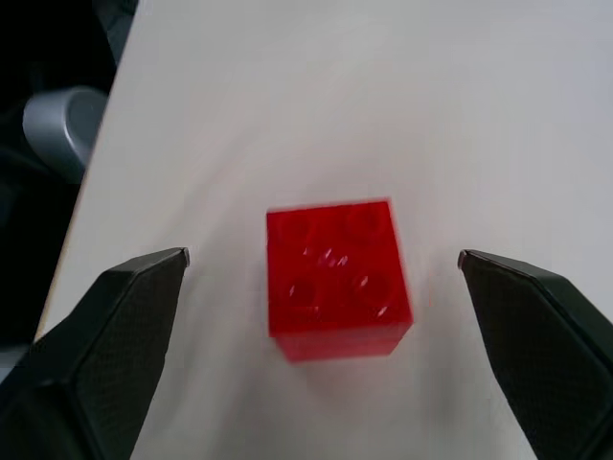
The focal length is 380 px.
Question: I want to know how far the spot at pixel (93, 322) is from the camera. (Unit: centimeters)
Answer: approximately 6.0 centimeters

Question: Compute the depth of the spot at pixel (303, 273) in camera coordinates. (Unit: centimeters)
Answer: approximately 8.8 centimeters

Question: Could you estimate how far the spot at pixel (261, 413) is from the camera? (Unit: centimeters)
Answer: approximately 10.4 centimeters

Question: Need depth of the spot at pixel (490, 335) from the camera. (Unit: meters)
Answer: approximately 0.084 meters

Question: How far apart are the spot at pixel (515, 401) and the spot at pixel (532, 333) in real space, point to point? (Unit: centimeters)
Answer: approximately 1.6 centimeters

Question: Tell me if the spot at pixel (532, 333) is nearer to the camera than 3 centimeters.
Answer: no

